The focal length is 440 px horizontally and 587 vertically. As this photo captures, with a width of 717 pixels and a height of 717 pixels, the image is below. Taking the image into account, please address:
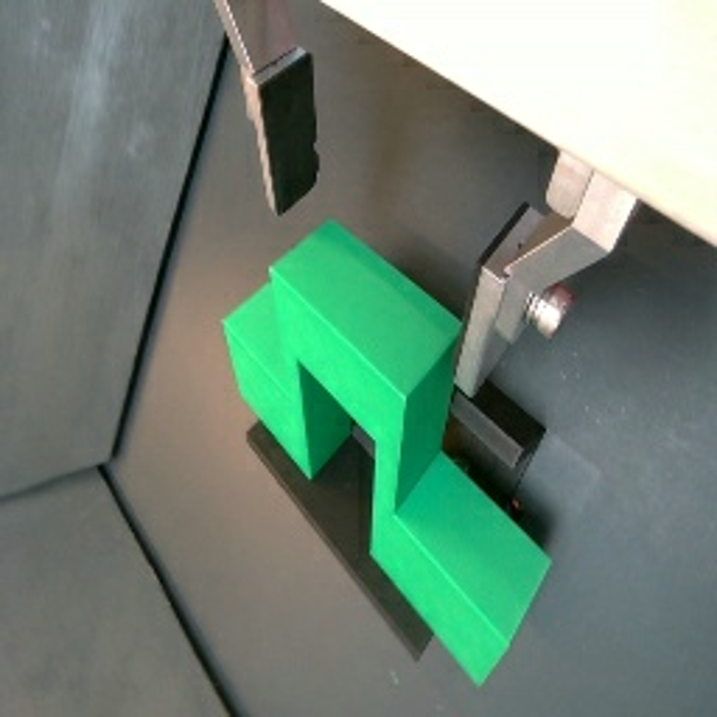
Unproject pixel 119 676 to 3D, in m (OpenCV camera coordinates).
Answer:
(-0.160, 0.166, 0.300)

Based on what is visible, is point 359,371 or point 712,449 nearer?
point 359,371

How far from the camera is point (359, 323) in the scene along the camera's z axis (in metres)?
0.136

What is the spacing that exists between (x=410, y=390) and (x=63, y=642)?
12.88 inches

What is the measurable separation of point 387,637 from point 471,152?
0.190 meters

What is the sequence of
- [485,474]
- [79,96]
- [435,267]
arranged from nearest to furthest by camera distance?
[485,474], [435,267], [79,96]

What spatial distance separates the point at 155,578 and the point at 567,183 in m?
0.344

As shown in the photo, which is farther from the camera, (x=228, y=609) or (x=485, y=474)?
(x=228, y=609)

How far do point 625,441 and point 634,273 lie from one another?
5.0 centimetres

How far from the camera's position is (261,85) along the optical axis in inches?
5.26

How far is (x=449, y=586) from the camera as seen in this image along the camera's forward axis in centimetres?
15.3

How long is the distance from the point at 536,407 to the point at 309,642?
0.551 feet

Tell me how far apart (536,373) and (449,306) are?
0.046 meters

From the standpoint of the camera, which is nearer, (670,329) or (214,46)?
(670,329)

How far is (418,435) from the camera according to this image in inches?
5.74

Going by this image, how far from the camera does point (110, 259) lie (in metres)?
0.320

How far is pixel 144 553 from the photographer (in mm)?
349

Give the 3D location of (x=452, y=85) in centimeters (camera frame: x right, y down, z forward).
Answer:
(4.9, -10.0, 21.2)

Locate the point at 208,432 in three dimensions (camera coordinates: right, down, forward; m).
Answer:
(-0.100, 0.040, 0.308)

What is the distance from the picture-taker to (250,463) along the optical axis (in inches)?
11.25

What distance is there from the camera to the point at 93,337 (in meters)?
0.334

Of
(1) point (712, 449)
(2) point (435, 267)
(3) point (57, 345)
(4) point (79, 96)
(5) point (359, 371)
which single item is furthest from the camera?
(3) point (57, 345)

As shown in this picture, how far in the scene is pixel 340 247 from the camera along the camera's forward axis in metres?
0.155
